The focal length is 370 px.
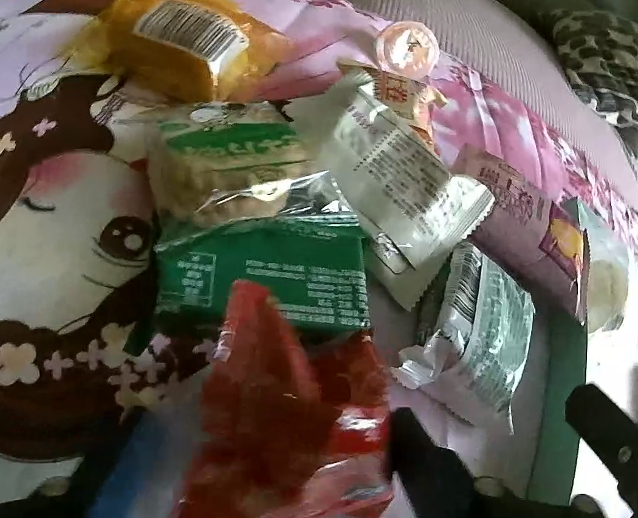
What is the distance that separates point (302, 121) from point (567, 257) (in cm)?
14.8

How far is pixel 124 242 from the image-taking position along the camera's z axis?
4.93 inches

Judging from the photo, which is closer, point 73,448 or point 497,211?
point 73,448

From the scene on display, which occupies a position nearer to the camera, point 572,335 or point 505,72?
point 572,335

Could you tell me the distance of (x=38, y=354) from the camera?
0.316 ft

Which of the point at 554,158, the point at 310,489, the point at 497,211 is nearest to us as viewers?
the point at 310,489

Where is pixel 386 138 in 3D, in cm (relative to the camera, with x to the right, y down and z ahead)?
(2.8, -4.9, 14.4)

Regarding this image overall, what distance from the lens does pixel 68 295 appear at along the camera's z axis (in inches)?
4.29

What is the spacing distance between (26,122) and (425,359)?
0.664 ft

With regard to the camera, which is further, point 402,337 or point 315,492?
point 402,337

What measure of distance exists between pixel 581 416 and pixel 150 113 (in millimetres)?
192

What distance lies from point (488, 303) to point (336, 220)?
2.86 inches

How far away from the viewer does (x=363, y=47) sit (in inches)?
9.63

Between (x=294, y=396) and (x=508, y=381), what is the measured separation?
0.099m

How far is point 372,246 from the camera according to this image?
0.466 feet

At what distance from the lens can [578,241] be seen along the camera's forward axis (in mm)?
174

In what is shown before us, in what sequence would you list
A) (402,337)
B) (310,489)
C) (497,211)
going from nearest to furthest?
(310,489) → (402,337) → (497,211)

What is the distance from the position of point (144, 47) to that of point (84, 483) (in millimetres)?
168

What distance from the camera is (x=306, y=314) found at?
114 mm

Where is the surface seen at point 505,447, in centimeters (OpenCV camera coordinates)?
(9.4, 8.6, 14.9)

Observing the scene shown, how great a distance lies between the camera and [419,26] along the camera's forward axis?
0.227 m

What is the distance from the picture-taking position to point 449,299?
0.450 feet

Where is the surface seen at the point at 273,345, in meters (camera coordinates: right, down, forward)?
(-0.010, 0.020, 0.085)
